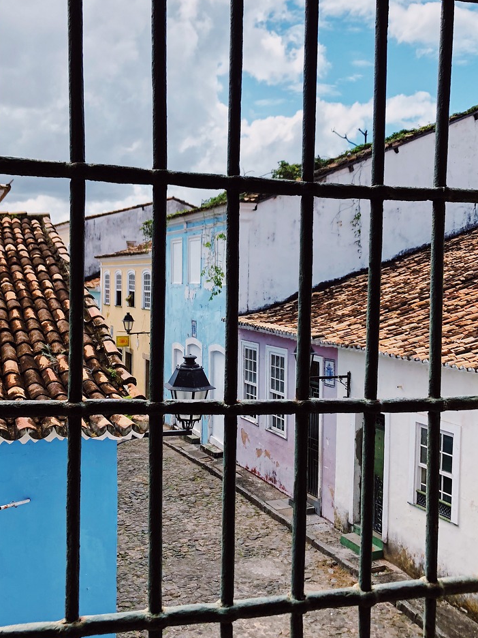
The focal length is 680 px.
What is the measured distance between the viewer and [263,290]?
13.6 m

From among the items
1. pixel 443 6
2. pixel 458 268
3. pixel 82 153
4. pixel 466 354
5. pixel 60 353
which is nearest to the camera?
pixel 82 153

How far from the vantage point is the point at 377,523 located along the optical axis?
10.2 metres

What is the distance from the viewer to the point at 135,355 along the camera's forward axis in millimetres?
20243

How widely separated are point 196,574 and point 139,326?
37.7 feet

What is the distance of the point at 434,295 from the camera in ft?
5.50

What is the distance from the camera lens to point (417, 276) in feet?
37.3

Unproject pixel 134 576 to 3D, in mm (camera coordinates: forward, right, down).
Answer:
(9101, -1422, 3494)

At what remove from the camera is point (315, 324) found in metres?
10.9

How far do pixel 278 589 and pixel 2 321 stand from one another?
208 inches

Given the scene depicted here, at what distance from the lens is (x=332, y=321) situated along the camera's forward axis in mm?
10784

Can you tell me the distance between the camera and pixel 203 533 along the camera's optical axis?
10.7 metres

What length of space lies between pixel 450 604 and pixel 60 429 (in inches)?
239

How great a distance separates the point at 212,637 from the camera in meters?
7.68

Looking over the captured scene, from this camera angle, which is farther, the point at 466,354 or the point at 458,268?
the point at 458,268

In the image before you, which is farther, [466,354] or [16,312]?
[466,354]

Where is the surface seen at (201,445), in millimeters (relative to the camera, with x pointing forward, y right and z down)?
(15976, -884, 2999)

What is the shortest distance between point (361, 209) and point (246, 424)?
4.85m

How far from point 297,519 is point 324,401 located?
292 mm

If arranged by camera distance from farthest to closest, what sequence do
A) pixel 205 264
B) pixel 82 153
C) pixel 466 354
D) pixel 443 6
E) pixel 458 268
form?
1. pixel 205 264
2. pixel 458 268
3. pixel 466 354
4. pixel 443 6
5. pixel 82 153

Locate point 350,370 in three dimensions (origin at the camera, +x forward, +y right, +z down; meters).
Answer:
(10.35, 1.70, 0.79)

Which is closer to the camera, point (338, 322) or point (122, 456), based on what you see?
point (338, 322)

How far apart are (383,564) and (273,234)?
658cm
